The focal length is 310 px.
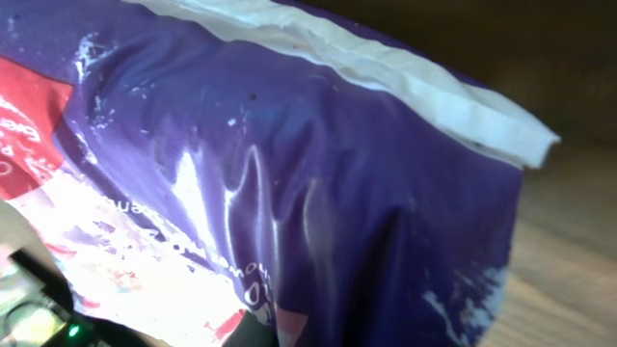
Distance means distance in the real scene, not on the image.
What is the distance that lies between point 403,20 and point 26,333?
0.649m

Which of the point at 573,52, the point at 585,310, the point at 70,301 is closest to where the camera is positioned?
the point at 573,52

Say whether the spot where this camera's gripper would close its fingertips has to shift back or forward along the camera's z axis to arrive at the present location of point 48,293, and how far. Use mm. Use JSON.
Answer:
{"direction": "forward", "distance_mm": 394}

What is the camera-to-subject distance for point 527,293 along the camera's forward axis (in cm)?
9.1

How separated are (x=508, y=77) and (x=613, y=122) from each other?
0.021 meters

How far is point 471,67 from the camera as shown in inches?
2.69

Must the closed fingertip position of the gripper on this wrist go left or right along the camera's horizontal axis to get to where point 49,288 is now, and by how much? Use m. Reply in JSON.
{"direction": "left", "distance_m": 0.407}

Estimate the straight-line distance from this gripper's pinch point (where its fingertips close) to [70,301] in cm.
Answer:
54.2

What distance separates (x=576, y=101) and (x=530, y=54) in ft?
0.044

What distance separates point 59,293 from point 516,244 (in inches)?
24.36

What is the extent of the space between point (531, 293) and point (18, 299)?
685 mm

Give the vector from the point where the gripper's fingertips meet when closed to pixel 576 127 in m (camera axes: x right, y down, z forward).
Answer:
(0.057, -0.044, -0.030)

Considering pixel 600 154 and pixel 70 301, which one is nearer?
pixel 600 154

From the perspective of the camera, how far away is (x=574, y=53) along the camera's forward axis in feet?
0.194

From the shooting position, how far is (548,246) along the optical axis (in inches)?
3.18

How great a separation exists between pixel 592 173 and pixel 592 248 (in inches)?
0.84

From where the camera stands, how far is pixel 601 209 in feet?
0.231

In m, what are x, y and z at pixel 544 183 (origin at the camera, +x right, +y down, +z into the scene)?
(0.056, 0.003, 0.073)

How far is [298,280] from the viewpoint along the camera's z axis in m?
0.063

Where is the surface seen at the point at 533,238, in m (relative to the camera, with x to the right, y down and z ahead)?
(0.060, 0.017, 0.081)

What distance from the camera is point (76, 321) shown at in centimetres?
45.4

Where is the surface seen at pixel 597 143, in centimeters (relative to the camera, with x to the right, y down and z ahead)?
(6.1, -0.6, 6.5)

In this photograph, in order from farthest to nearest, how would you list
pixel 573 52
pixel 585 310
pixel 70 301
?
pixel 70 301 → pixel 585 310 → pixel 573 52

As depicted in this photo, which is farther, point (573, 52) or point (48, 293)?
point (48, 293)

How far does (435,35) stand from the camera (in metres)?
0.069

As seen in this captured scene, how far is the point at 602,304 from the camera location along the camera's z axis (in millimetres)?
82

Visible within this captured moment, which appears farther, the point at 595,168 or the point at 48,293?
the point at 48,293
